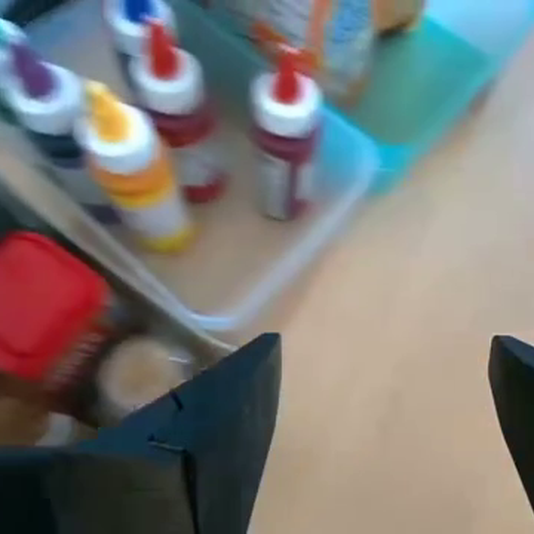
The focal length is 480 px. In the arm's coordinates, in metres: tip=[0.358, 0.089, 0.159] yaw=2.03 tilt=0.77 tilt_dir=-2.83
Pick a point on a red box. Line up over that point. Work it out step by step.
Red box: at (2, 310)
Going straight down, the gripper lands at: (315, 428)
Offset right in the image ≈ -0.127 m
Offset up in the image ≈ 0.032 m
Image right, in the arm's axes = (cos(yaw), sin(yaw)) = (cos(2.03), sin(2.03)) = (-0.443, 0.896)
Image up, in the arm's axes = (-sin(yaw), cos(yaw)) = (-0.896, -0.443)
Move = offset right × image right + offset up × image up = -0.127 × (-0.443, 0.896) + 0.032 × (-0.896, -0.443) = (0.028, -0.128) m
Goal = tip + move = (0.358, 0.089) + (0.028, -0.128) = (0.386, -0.039) m
Length of the move = √(0.028² + (-0.128)²) = 0.131 m
Lined up to begin with (within 0.02 m)? 0.131 ≥ 0.02, so no
